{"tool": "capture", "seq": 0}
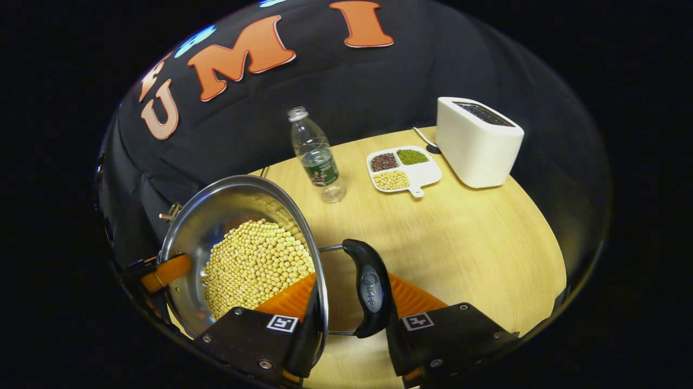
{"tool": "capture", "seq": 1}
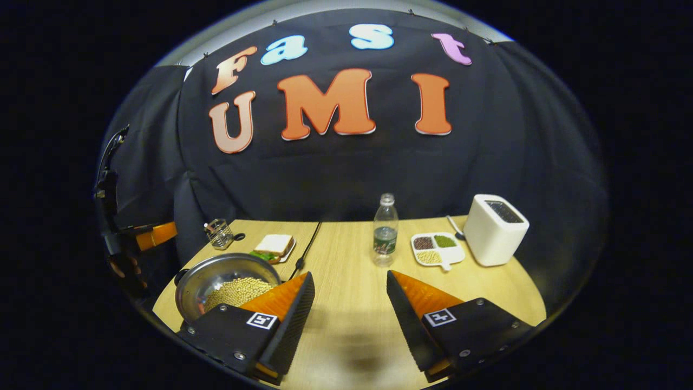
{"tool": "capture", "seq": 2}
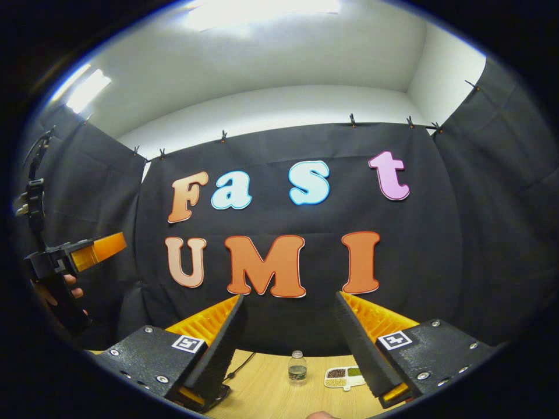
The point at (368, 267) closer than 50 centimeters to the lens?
Nope.
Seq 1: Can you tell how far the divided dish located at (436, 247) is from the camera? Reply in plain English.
Looking through the camera, the divided dish located at (436, 247) is about 46.1 centimeters away.
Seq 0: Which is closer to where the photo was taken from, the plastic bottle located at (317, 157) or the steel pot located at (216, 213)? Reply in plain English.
Between the plastic bottle located at (317, 157) and the steel pot located at (216, 213), the lens is nearest to the steel pot.
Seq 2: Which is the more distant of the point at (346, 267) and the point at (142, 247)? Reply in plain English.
Between the point at (346, 267) and the point at (142, 247), the greater distance from the camera belongs to the point at (142, 247).
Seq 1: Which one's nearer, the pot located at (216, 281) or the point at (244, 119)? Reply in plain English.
Comparing the pot located at (216, 281) and the point at (244, 119), the smaller distance from the camera belongs to the pot located at (216, 281).
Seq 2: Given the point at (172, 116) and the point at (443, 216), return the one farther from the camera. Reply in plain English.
Between the point at (172, 116) and the point at (443, 216), the greater distance from the camera belongs to the point at (172, 116).
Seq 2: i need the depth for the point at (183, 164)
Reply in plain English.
Measured from the camera, the point at (183, 164) is 101.7 centimeters away.
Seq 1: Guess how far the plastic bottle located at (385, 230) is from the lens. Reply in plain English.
The depth at the plastic bottle located at (385, 230) is 38.9 centimeters.
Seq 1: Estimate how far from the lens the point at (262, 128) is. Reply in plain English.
The distance between the lens and the point at (262, 128) is 57.5 centimeters.
